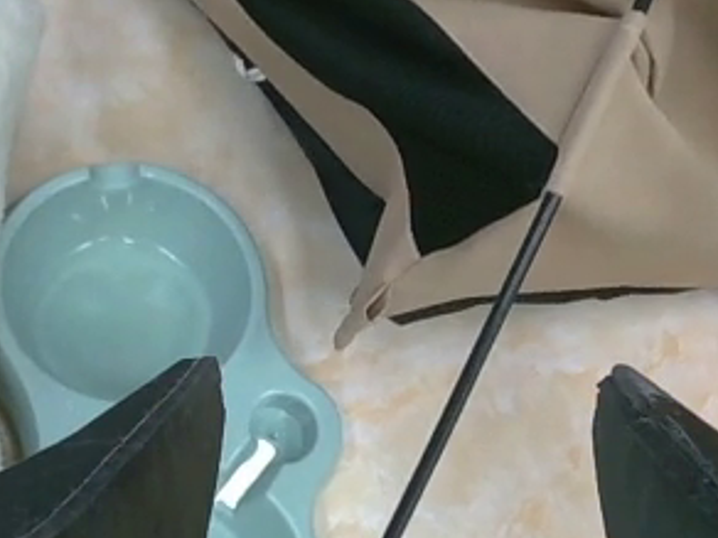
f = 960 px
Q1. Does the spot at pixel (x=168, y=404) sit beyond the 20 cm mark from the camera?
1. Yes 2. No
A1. 2

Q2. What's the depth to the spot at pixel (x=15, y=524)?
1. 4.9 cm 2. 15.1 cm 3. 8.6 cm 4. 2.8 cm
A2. 3

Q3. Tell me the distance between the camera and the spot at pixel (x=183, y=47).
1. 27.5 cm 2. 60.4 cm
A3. 2

